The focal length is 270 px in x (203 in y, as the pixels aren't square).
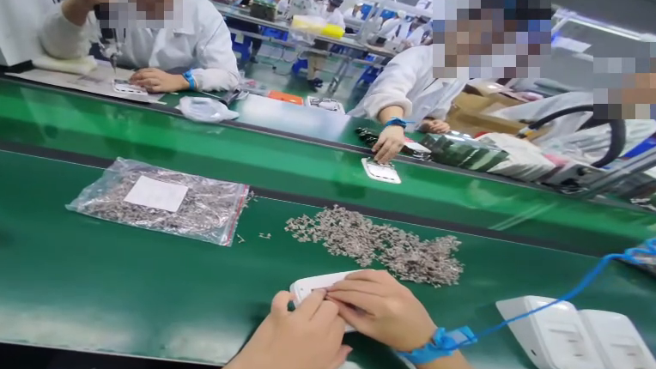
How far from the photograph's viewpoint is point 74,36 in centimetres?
61.2

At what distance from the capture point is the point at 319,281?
0.36 meters

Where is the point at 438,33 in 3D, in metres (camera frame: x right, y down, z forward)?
(0.329, -0.641, 1.119)

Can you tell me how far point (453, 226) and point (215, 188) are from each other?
90.2 centimetres

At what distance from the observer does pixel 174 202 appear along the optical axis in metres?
0.38

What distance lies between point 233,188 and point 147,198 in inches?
6.14

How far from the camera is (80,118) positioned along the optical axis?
76.4 centimetres

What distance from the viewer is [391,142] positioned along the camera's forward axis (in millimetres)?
843

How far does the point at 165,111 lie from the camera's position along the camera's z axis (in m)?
0.68

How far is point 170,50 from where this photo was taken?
881 mm

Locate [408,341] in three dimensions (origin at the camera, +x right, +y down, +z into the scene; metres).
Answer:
(0.085, 0.222, 0.296)

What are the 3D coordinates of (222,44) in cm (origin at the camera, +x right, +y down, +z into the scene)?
(-35.7, -62.5, 94.0)

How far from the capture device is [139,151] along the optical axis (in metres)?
0.94

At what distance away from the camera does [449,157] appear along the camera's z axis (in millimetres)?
1045

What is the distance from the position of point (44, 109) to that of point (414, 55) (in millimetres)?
1236

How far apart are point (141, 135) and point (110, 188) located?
70.8cm
